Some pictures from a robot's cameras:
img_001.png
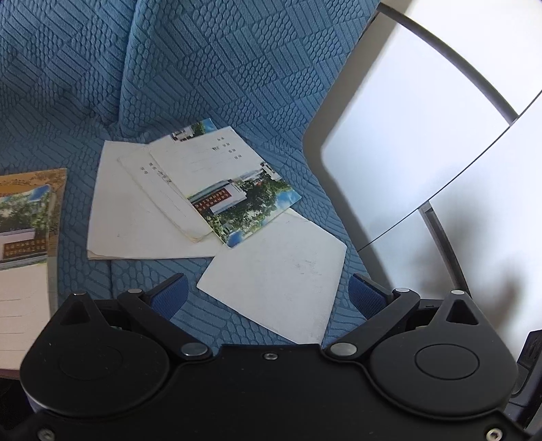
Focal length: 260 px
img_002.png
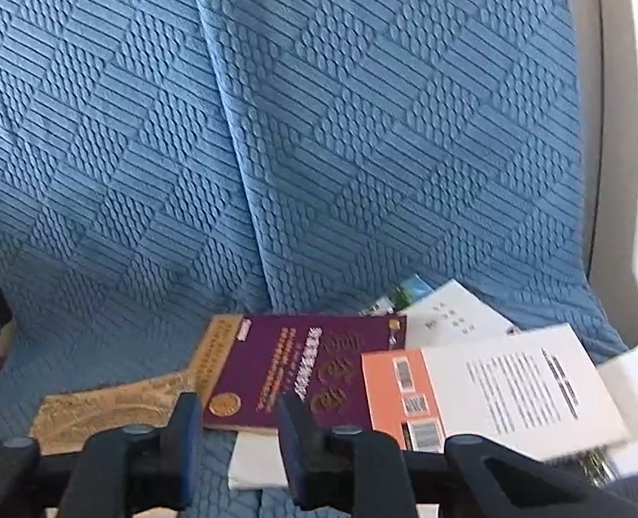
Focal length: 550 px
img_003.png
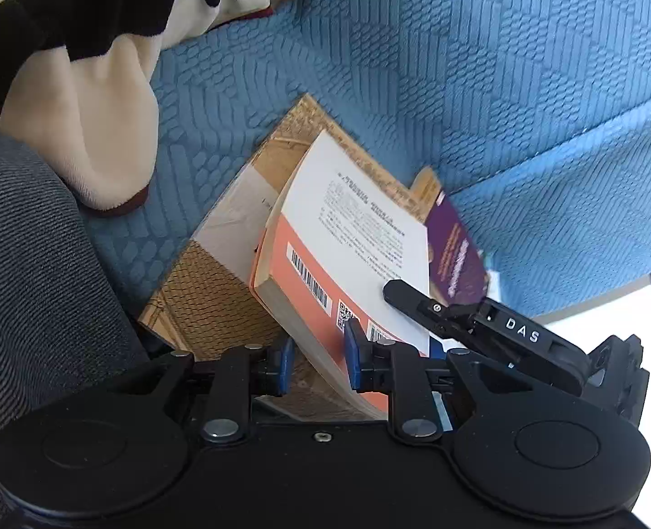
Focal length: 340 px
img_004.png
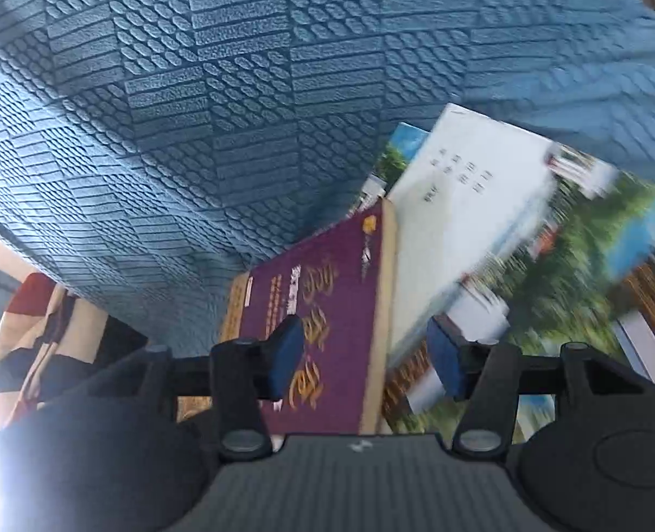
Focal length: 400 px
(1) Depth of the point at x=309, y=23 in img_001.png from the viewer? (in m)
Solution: 0.309 meters
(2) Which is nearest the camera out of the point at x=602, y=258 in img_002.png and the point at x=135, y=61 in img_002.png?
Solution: the point at x=135, y=61 in img_002.png
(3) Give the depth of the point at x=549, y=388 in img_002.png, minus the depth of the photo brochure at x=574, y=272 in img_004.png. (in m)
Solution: 0.287 meters
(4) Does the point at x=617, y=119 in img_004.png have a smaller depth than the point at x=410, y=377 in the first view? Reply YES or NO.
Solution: NO
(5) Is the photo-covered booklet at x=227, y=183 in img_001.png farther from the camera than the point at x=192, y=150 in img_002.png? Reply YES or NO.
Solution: NO
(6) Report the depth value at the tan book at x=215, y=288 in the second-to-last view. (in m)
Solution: 0.197 meters
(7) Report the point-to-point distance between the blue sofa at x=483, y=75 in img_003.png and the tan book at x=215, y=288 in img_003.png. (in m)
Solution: 0.387 meters
